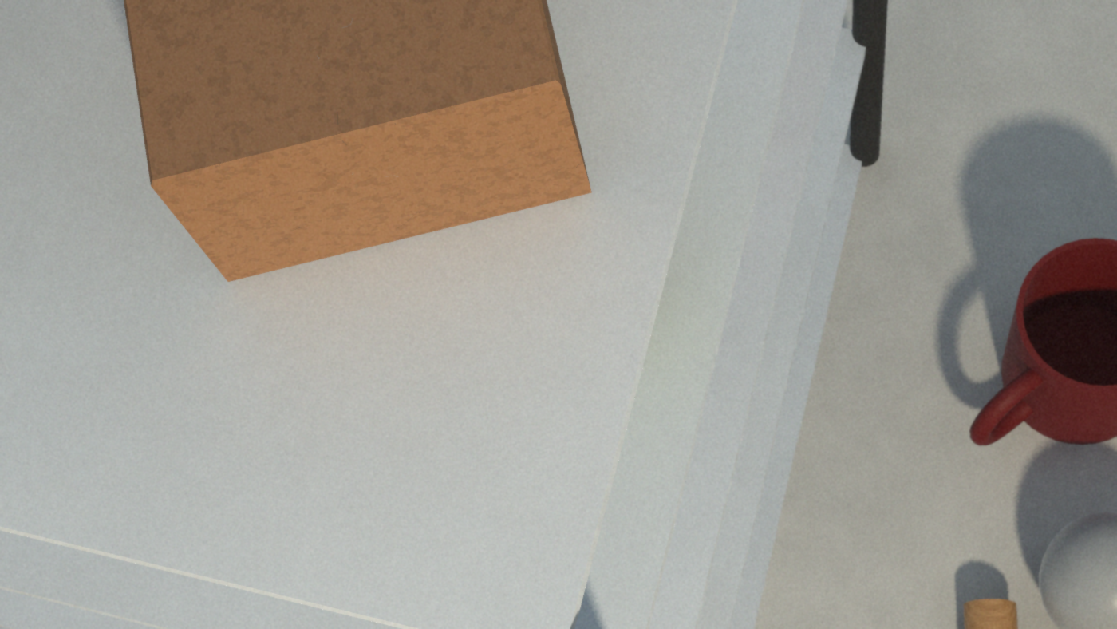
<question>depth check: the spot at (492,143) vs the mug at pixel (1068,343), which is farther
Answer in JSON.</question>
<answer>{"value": "mug at pixel (1068,343)"}</answer>
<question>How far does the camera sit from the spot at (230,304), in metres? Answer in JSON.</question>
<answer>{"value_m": 0.495}</answer>
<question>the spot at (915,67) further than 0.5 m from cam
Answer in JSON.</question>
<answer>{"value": true}</answer>
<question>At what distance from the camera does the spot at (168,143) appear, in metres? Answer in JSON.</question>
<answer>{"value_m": 0.442}</answer>
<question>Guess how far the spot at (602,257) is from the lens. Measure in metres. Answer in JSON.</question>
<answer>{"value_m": 0.487}</answer>
